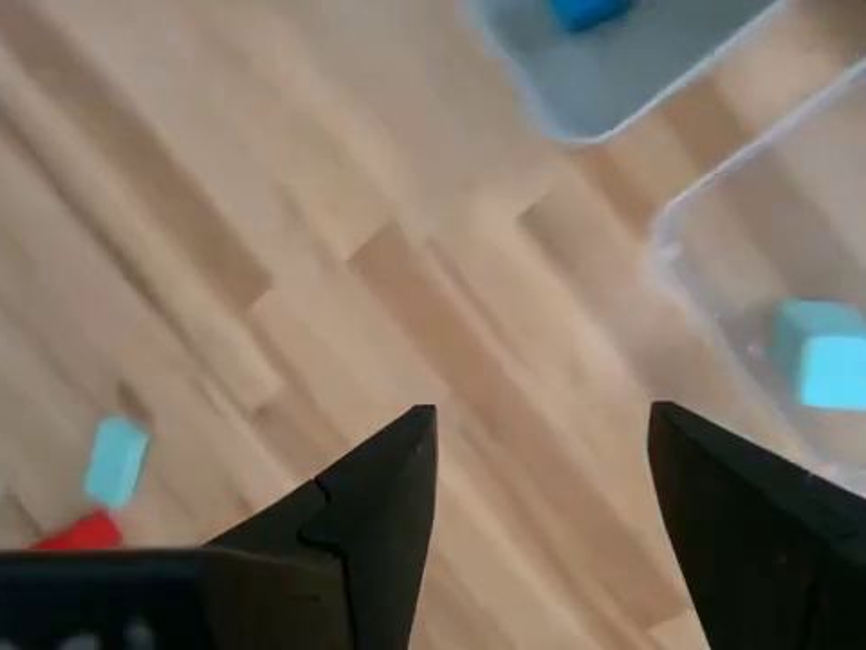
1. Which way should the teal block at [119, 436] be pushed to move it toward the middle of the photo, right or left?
right
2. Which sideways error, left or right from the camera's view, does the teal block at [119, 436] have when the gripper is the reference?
left
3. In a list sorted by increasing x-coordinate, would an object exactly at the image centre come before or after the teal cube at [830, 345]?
before
